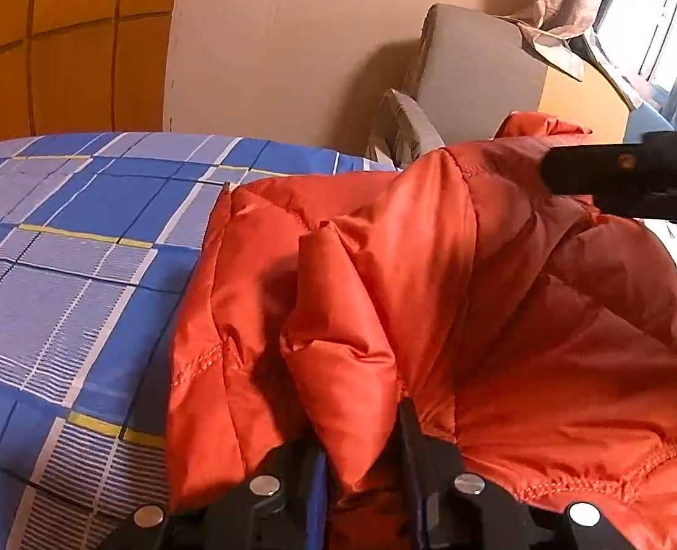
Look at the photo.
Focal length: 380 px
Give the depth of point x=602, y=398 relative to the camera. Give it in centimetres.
10.1

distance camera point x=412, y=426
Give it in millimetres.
92

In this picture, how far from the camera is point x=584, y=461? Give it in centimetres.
8.9

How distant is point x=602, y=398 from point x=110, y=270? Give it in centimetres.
31.2

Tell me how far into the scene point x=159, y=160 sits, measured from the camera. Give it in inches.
16.0

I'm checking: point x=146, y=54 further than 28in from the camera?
Yep.

